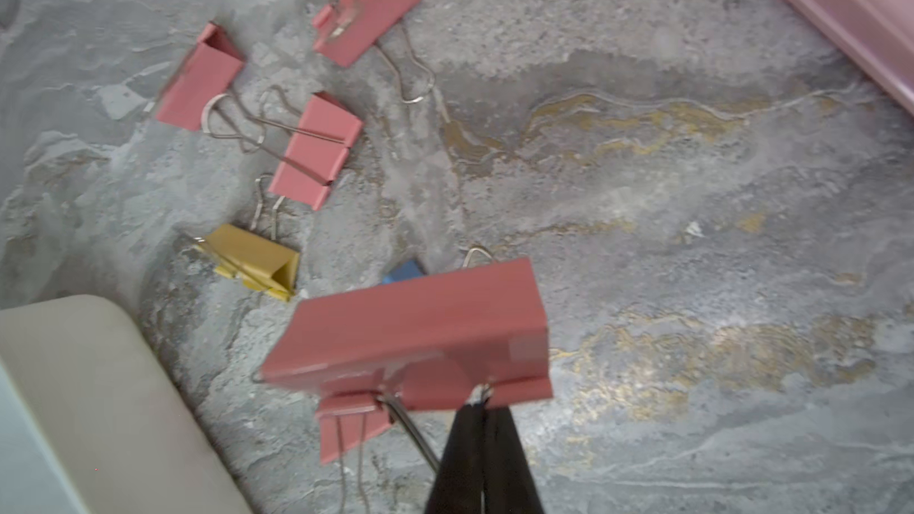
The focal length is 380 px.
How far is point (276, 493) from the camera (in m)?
0.235
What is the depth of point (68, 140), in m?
0.244
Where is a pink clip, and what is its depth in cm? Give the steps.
Pixel: (210, 65)
Edges: (171, 124), (228, 39)
Apparent size = √((228 - 171)² + (124 - 39)²) = 102 px
Real size ≈ 5.3 cm
Distance from the camera = focal length · real size / apparent size = 380 · 5.3 / 102 = 19.7 cm
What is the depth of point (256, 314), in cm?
22.2
